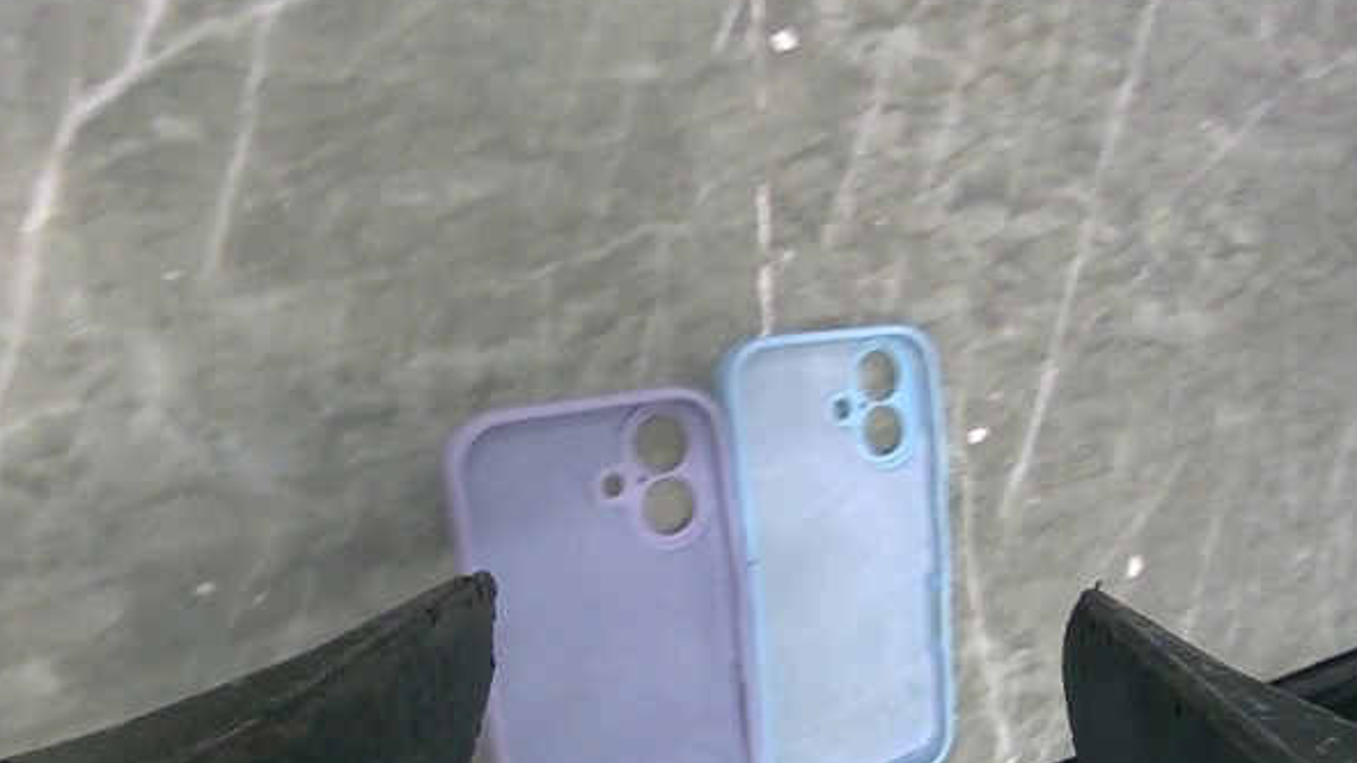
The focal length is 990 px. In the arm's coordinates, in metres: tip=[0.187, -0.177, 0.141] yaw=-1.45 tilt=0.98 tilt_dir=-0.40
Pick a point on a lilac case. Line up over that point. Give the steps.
Lilac case: at (622, 699)
Going straight down, the gripper lands at: (492, 519)
Offset right in the image ≈ 0.036 m
Offset up in the image ≈ -0.054 m
Image right, in the arm's axes = (cos(yaw), sin(yaw)) = (cos(-1.45), sin(-1.45)) = (0.121, -0.993)
Image up, in the arm's axes = (-sin(yaw), cos(yaw)) = (0.993, 0.121)
Move = offset right * image right + offset up * image up = 0.036 * (0.121, -0.993) + (-0.054) * (0.993, 0.121) = (-0.049, -0.042) m
Target = tip + move = (0.187, -0.177) + (-0.049, -0.042) = (0.138, -0.219) m
Distance to move = sqrt((-0.049)^2 + (-0.042)^2) = 0.065 m
Lined up before the move (within 0.02 m)? 0.065 >= 0.02, so no
